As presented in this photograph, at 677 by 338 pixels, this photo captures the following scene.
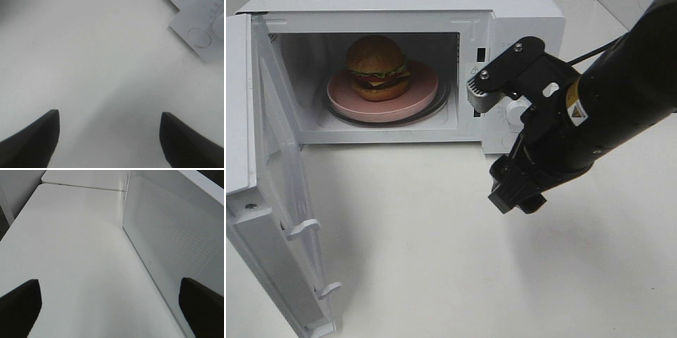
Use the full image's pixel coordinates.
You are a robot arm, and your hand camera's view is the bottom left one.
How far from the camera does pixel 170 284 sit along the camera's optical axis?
0.355 meters

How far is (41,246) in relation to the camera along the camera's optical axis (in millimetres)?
458

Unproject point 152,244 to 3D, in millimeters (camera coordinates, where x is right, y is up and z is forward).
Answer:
(91, 3, 387)

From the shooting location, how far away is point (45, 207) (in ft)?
1.880

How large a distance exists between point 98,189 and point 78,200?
109 millimetres

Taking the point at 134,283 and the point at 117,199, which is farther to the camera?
the point at 117,199

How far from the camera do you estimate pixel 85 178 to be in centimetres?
72.4

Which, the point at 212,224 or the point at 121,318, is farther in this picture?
the point at 121,318

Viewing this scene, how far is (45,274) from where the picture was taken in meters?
0.401

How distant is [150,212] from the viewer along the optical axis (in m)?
0.366

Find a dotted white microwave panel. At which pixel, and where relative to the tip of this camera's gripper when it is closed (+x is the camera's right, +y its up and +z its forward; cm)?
(168,240), offset (10.7, 4.3, 20.6)

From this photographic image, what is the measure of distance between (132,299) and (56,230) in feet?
0.965

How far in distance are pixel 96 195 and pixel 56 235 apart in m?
0.238

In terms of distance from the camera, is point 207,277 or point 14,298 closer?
point 14,298

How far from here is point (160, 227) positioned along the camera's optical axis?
0.342m

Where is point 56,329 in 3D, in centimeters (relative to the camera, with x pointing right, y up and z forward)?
(-10.2, -15.3, 32.3)

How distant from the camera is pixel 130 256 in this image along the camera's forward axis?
45.2cm

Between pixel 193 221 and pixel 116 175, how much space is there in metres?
0.564
